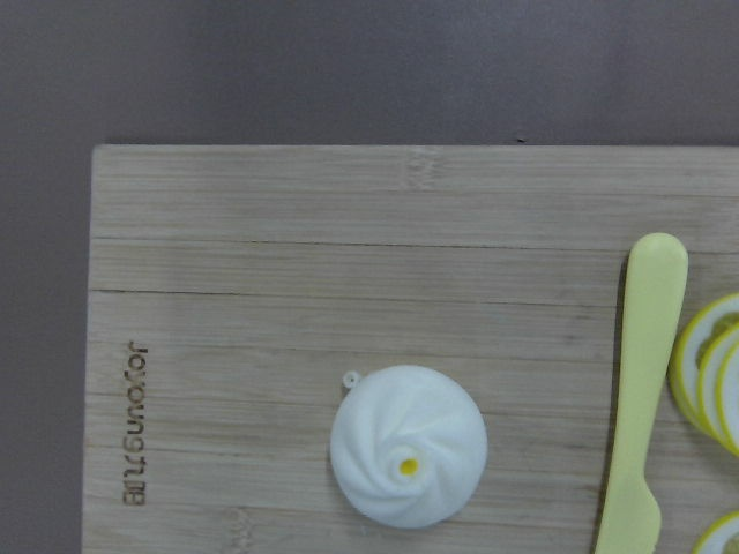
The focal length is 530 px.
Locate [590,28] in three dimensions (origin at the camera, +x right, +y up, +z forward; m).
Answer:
(0.094, 0.106, 0.229)

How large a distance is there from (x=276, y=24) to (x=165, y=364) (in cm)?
15.8

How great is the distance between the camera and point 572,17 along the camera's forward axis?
9.05 inches

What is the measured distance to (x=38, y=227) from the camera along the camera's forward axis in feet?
0.807

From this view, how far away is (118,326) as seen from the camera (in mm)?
230

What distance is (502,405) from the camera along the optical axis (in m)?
0.217

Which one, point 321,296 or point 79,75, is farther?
point 79,75

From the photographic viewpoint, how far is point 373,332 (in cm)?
22.1

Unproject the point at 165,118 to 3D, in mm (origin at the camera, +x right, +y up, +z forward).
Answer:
(-93, 71, 243)

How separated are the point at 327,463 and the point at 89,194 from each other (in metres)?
0.162

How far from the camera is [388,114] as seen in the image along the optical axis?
0.772 ft

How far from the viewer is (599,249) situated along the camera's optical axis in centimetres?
21.3

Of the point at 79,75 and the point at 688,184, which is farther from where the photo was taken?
the point at 79,75

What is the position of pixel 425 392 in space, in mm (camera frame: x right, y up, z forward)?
(20, -43, 193)

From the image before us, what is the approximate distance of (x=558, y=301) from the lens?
21.5 cm

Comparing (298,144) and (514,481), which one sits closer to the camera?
(514,481)

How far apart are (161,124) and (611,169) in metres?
0.196

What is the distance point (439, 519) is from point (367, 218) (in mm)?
119

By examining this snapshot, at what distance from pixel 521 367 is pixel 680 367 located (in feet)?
0.193

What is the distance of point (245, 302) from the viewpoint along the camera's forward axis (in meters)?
0.225

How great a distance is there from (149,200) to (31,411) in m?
0.114
